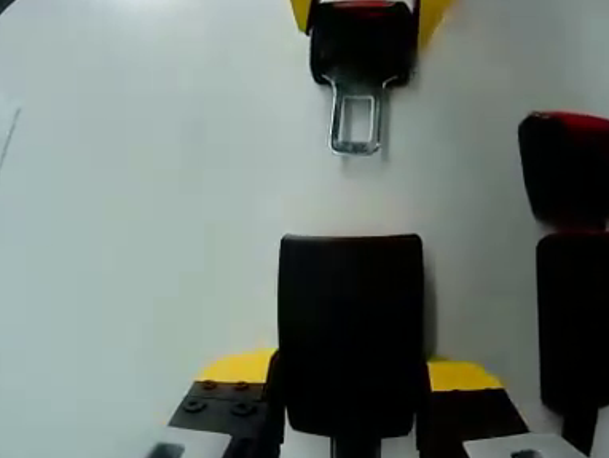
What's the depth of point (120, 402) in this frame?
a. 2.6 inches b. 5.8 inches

b

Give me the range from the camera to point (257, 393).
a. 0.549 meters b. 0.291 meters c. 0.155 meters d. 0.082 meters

d

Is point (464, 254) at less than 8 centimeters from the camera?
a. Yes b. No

b

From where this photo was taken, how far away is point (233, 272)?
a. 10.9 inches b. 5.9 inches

b

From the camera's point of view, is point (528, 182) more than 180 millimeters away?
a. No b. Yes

a

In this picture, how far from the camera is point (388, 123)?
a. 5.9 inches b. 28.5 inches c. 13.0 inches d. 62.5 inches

a

